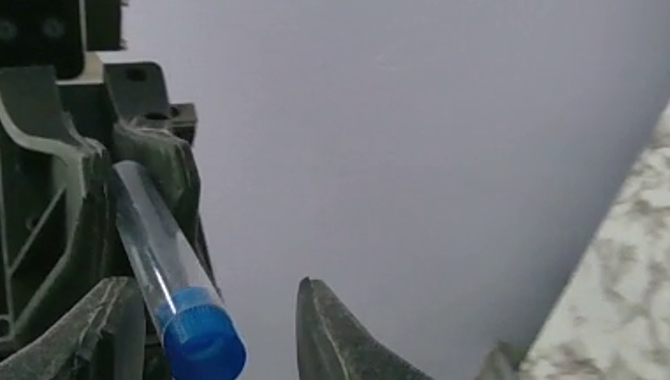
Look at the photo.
**Question:** Depth of the spot at pixel (62, 354) from the viewer? No need to be exact.
**Answer:** The photo places the spot at pixel (62, 354) at a depth of 98 mm.

**Question:** Depth of the spot at pixel (535, 116) from the viewer? No need to be exact.
**Answer:** The photo places the spot at pixel (535, 116) at a depth of 662 mm.

**Question:** Depth of the spot at pixel (276, 271) from the viewer? No need to be exact.
**Answer:** The photo places the spot at pixel (276, 271) at a depth of 701 mm.

**Question:** Depth of the spot at pixel (635, 50) from the viewer? No need to be exact.
**Answer:** The photo places the spot at pixel (635, 50) at a depth of 648 mm.

